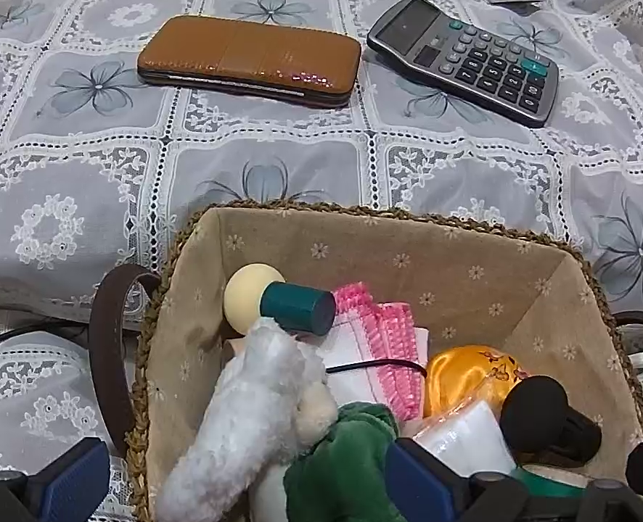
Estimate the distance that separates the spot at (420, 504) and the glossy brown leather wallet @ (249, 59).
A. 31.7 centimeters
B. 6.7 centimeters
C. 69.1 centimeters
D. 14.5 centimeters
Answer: A
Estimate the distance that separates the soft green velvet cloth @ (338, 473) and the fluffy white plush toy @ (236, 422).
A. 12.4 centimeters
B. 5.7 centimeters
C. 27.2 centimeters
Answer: B
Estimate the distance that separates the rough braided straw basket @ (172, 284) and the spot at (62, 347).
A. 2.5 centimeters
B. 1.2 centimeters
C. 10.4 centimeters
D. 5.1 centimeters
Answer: C
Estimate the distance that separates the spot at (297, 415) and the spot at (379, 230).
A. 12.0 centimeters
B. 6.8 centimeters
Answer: A
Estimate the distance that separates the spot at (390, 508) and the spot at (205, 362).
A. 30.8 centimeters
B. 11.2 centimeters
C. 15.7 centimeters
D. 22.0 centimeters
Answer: B
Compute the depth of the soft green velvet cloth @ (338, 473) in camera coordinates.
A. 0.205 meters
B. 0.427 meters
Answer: A
